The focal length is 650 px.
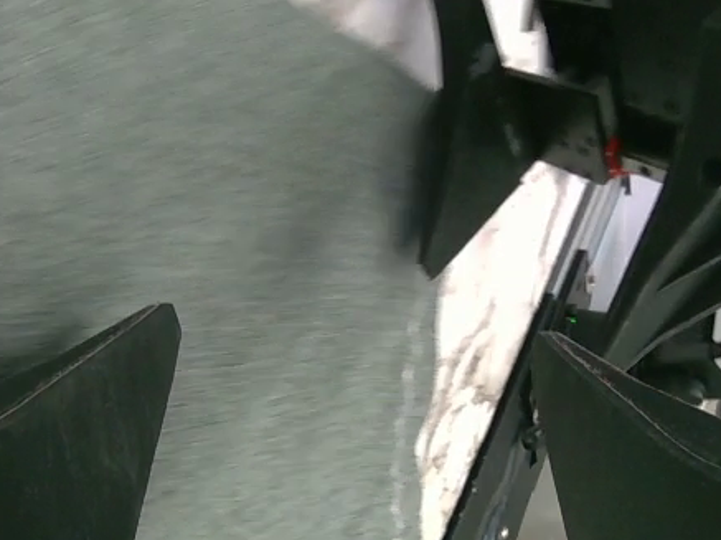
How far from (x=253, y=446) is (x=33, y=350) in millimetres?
88

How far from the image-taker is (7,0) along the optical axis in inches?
5.54

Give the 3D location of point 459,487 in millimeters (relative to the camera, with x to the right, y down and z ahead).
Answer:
(63, 139, 412)

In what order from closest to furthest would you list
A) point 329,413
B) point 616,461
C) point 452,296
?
point 616,461 → point 329,413 → point 452,296

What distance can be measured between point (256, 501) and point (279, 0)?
0.171m

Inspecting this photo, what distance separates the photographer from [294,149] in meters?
0.231

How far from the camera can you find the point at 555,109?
26.7cm

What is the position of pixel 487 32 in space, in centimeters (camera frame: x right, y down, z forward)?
(5.0, -9.4, 25.3)

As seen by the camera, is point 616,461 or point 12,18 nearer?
point 616,461

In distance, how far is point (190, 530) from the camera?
198mm

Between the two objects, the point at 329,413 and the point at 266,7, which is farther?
the point at 329,413

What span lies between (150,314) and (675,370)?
18.16 inches

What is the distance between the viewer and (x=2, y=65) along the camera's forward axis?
0.141 m

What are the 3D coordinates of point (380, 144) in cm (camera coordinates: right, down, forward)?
(0.9, -5.5, 28.4)

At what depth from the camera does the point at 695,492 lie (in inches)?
2.95

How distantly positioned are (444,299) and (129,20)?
0.237 meters

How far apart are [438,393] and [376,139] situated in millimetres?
158

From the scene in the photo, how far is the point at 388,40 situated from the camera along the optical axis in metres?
0.281

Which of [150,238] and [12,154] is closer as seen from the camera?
[12,154]

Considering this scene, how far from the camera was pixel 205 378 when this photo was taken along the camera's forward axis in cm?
19.9

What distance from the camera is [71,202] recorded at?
0.159 metres

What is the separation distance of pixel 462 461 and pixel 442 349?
0.092 metres

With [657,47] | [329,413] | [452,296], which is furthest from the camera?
[452,296]
